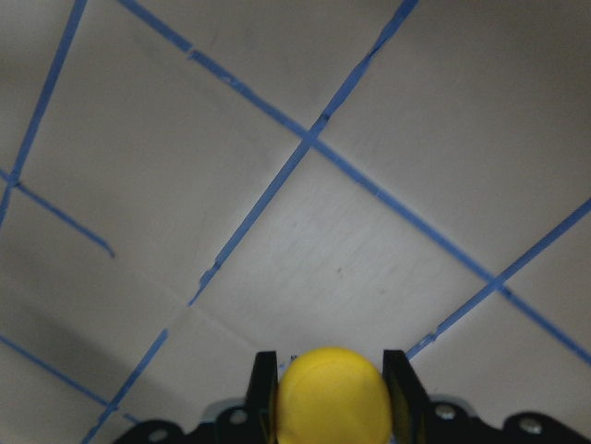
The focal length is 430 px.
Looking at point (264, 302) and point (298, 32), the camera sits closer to point (298, 32).
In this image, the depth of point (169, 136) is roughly 16.9 inches.
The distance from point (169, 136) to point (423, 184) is 10.0 inches.
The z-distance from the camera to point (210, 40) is 15.1 inches.
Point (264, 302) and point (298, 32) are 11.4 inches apart.
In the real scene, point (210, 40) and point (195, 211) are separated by 6.8 inches, point to point.
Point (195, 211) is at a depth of 18.2 inches.
